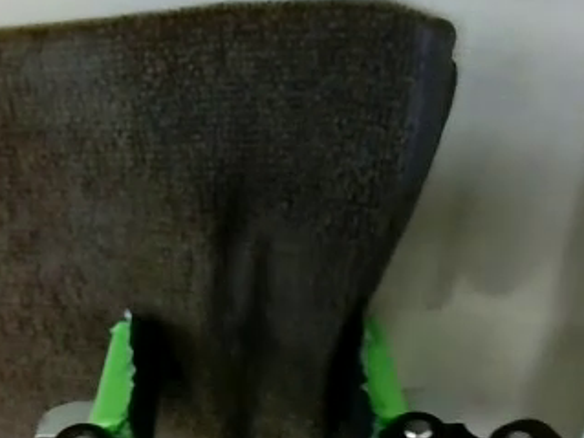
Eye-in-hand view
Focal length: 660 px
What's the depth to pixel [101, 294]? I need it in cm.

Pixel [101, 294] sits about 16 cm away.

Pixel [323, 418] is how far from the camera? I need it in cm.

Roughly 16 cm from the viewpoint.

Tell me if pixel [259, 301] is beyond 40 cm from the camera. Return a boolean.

false

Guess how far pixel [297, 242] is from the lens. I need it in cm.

It's roughly 15 cm from the lens.

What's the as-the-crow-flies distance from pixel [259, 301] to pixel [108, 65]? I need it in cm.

Just about 6 cm.

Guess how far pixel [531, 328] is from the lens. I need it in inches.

It's roughly 6 in from the lens.

